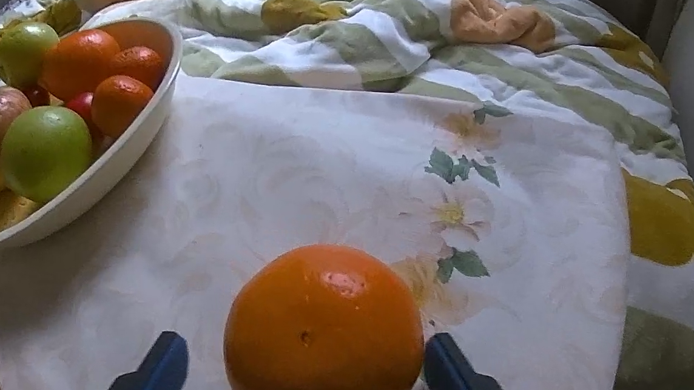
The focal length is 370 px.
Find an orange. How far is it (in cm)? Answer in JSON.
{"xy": [324, 338], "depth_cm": 8.8}
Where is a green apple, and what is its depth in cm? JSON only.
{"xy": [48, 146], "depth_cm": 14.0}
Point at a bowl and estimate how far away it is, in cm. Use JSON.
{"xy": [85, 185], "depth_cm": 14.4}
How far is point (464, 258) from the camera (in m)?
0.14
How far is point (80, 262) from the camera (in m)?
0.16
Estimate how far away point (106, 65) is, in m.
0.20
